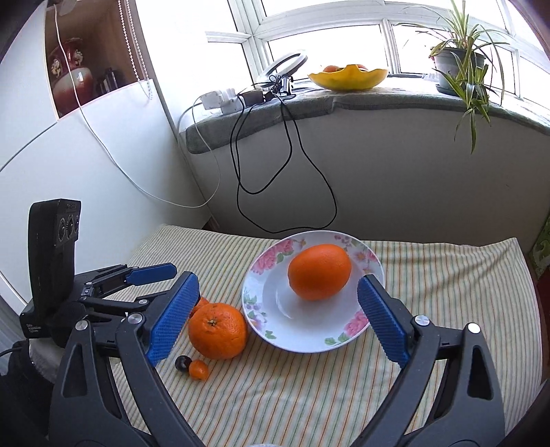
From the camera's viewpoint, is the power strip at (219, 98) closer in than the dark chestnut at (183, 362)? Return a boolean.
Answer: false
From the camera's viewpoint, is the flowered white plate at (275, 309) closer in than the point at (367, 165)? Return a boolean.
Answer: true
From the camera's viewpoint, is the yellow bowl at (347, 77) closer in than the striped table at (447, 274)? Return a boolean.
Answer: false
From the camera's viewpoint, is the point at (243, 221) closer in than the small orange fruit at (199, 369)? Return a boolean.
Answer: false
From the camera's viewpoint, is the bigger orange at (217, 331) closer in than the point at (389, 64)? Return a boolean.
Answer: true
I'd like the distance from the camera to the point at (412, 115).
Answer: About 12.3 in.
